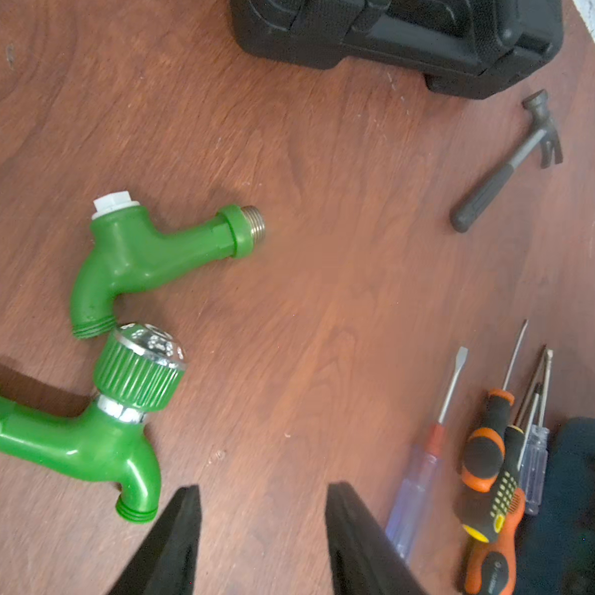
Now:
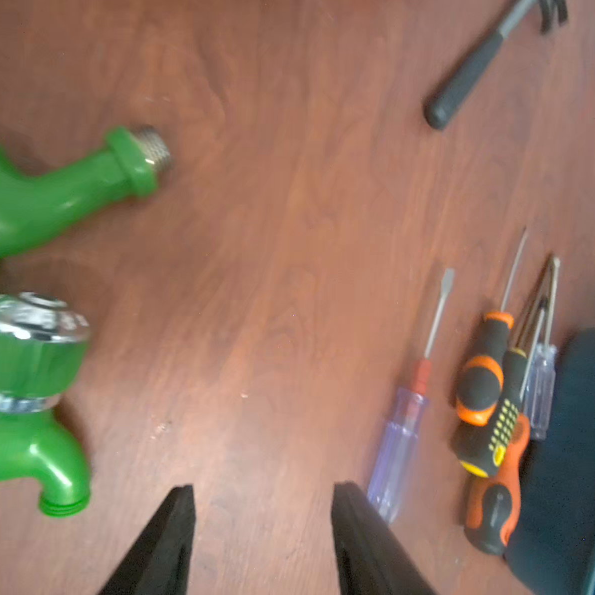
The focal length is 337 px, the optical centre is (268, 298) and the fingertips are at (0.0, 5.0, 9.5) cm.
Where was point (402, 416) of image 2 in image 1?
[417, 473]
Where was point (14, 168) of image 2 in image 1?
[153, 227]
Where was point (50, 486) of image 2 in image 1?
[132, 492]
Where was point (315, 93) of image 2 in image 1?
[369, 192]
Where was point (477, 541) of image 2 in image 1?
out of view
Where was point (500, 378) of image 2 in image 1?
[502, 450]
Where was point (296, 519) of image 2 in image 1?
[316, 561]
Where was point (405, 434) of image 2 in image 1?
[418, 490]
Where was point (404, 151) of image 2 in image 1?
[432, 246]
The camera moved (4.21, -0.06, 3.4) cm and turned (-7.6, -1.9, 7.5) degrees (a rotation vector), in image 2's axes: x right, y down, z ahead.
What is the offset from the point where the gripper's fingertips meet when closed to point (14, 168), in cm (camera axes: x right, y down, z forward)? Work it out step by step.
Same point in image 1: (153, 227)
Lens distortion: small
Without the rotation = (153, 227) rotated by (7.6, 1.9, -7.5) degrees = (150, 195)
Parallax in x = 150 - 14 = 136 px
Pixels from centre = 150 - 268 = -118 px
Depth = (focal length * move right - pixels from centre * move ahead) / parallax = (337 * 4.21 - (-118) * 3.4) / 136 = (1418.77 - (-401.2)) / 136 = 1819.97 / 136 = 13.4 cm
Right of the camera ~ -10.2 cm
Down from the camera ~ -4.9 cm
From the fingertips = (right, down, depth) - fingertips = (-10.2, -4.9, 13.4) - (0.0, 5.0, 9.5) = (-10.2, -9.9, 3.9) cm
Is that point where the fingertips would close? no
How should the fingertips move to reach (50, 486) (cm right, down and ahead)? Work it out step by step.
Same point in image 1: (132, 492)
Lens distortion: small
Without the rotation = (132, 492) rotated by (7.6, 1.9, -7.5) degrees = (175, 449)
Parallax in x = 175 - 50 = 125 px
Pixels from centre = 175 - 268 = -93 px
Depth = (focal length * move right - pixels from centre * move ahead) / parallax = (337 * 4.21 - (-93) * 3.4) / 125 = (1418.77 - (-316.2)) / 125 = 1734.97 / 125 = 13.9 cm
Right of the camera ~ -9.0 cm
Down from the camera ~ 7.3 cm
From the fingertips = (right, down, depth) - fingertips = (-9.0, 7.3, 13.9) - (0.0, 5.0, 9.5) = (-9.0, 2.3, 4.4) cm
Is that point where the fingertips would close? no
